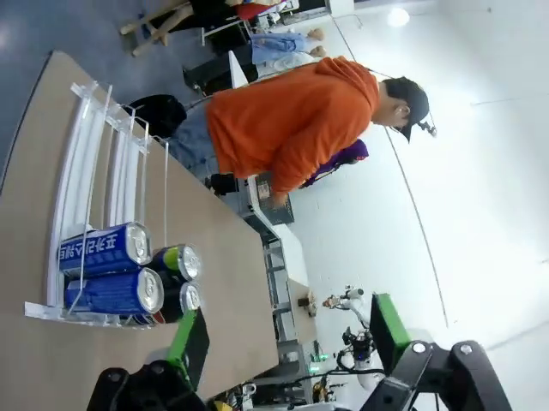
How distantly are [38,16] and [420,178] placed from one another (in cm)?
472.1

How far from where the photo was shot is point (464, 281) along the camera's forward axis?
365.6 cm

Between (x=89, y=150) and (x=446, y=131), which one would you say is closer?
(x=89, y=150)

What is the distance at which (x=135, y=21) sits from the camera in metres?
2.24

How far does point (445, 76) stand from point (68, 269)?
5.50m

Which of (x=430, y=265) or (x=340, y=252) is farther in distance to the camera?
(x=340, y=252)

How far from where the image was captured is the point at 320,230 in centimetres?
461.4

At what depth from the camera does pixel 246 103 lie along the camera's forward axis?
1.05 metres

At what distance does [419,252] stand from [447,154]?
1536 mm

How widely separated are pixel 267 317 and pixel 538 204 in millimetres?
4508

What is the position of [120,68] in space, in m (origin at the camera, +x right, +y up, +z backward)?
(-1.185, 1.096, -2.021)

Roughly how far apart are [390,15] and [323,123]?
5.42 metres

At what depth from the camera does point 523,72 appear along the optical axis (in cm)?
369.1

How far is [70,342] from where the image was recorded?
32.6 centimetres

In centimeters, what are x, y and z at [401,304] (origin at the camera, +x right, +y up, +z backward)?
(173.9, -128.6, -390.4)

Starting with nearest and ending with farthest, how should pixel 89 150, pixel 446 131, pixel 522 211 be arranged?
1. pixel 89 150
2. pixel 522 211
3. pixel 446 131

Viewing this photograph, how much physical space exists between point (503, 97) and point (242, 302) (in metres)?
5.20

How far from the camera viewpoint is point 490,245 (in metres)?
3.63

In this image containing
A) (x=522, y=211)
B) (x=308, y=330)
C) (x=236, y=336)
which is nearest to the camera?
(x=236, y=336)

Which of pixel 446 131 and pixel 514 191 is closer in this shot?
pixel 514 191

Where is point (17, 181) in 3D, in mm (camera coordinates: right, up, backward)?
(-329, 38, -301)

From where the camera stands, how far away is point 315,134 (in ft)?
3.35

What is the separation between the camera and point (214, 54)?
451.7cm
